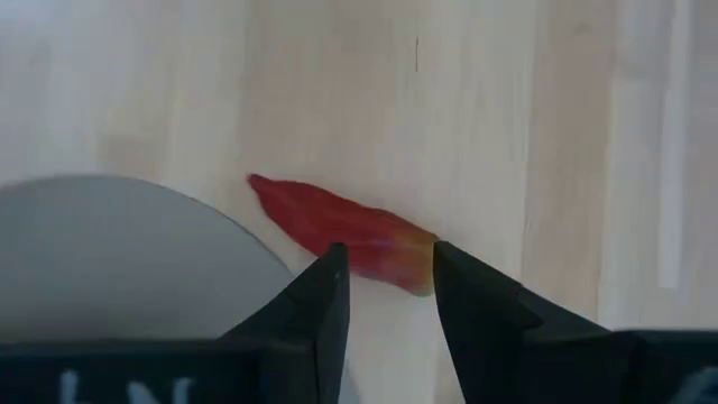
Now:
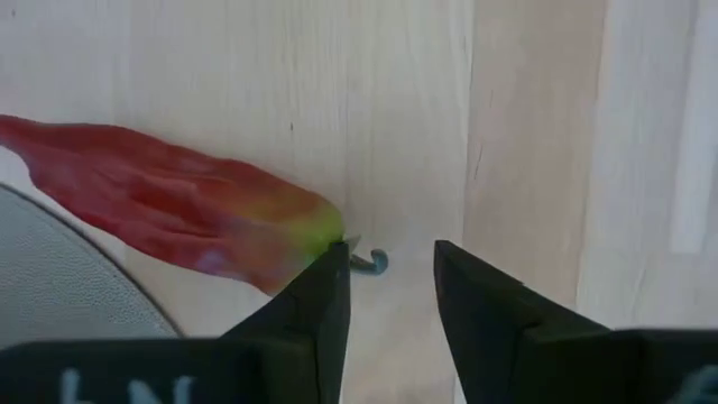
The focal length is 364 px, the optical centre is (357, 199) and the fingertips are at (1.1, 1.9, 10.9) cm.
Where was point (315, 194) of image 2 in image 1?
[428, 232]
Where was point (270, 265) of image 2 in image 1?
[409, 274]
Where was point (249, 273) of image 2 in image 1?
[397, 278]
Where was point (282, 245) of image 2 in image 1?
[413, 262]
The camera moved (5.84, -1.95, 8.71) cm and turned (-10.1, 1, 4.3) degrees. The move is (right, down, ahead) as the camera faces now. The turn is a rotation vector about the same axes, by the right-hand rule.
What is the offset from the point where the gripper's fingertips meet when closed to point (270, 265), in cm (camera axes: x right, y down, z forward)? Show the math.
Same point in image 1: (409, 274)
Lens distortion: small
Corrected for the turn = (409, 274) rotated by (10.1, -1, -4.3) degrees = (405, 205)
Disparity in x = 405 - 270 = 135 px
Pixels from centre = 405 - 357 = 48 px
Depth = (focal length · move right - pixels from centre · move ahead) / disparity = (364 · 5.84 - 48 · 8.71) / 135 = (2125.76 - 418.08) / 135 = 1707.68 / 135 = 12.6 cm
Right of the camera = (x - centre x) · depth / focal length = (270 - 357) · 12.6 / 364 = -3.0 cm
Down from the camera = (y - centre y) · depth / focal length = (265 - 199) · 12.6 / 364 = 2.3 cm
From the fingertips = (right, down, depth) - fingertips = (-3.0, 2.3, 12.6) - (1.1, 1.9, 10.9) = (-4.1, 0.4, 1.7) cm
If I closed now, would that point be between the fingertips? no
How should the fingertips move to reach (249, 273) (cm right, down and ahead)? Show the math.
Same point in image 1: (397, 278)
Lens distortion: small
Corrected for the turn = (397, 278) rotated by (10.1, -1, -4.3) degrees = (393, 210)
Disparity in x = 393 - 249 = 144 px
Pixels from centre = 393 - 357 = 36 px
Depth = (focal length · move right - pixels from centre · move ahead) / disparity = (364 · 5.84 - 36 · 8.71) / 144 = (2125.76 - 313.56) / 144 = 1812.2 / 144 = 12.6 cm
Right of the camera = (x - centre x) · depth / focal length = (249 - 357) · 12.6 / 364 = -3.7 cm
Down from the camera = (y - centre y) · depth / focal length = (273 - 199) · 12.6 / 364 = 2.6 cm
From the fingertips = (right, down, depth) - fingertips = (-3.7, 2.6, 12.6) - (1.1, 1.9, 10.9) = (-4.8, 0.7, 1.7) cm
If I closed now, would that point be between the fingertips? maybe
